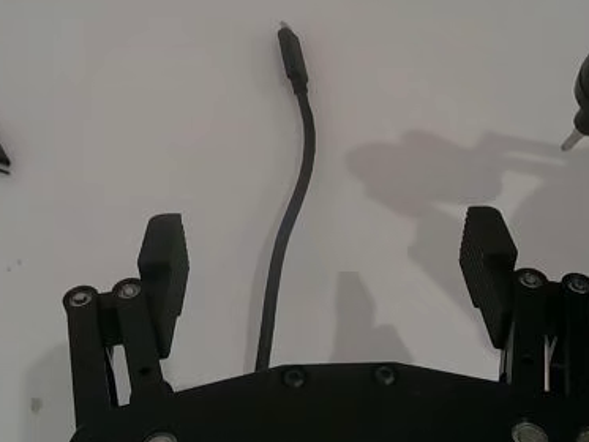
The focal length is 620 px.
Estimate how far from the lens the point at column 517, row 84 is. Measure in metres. 0.304 m
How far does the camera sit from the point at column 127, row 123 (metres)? 0.296 m
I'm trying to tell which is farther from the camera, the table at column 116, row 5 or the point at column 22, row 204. the table at column 116, row 5
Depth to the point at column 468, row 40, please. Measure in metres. 0.318 m
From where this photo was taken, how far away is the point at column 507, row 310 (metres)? 0.147 m
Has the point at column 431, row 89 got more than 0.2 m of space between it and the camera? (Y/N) Y
